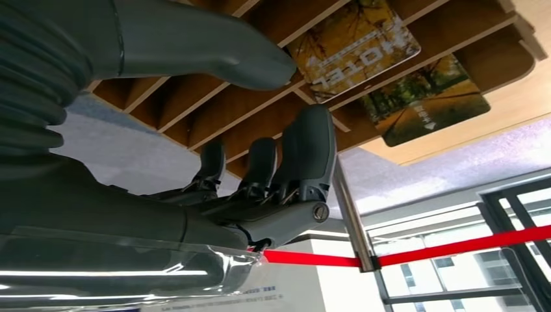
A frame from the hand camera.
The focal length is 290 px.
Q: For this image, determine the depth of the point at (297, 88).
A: 6.9 inches
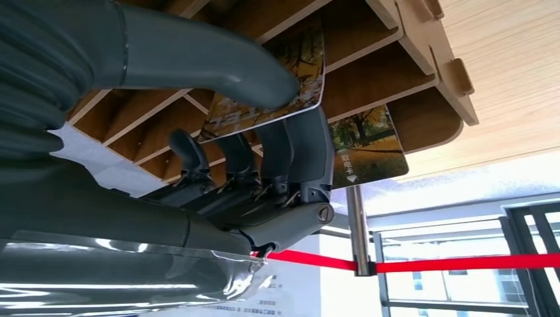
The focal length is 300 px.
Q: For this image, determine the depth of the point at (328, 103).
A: 6.1 inches
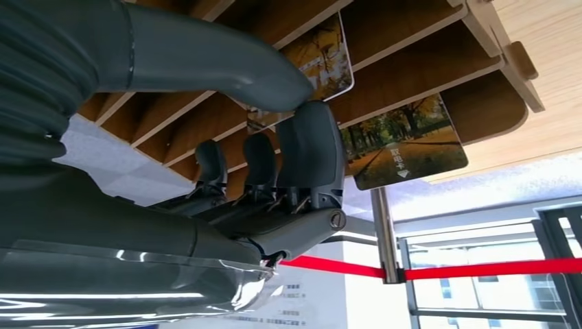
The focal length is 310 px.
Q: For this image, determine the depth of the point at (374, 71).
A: 6.2 inches
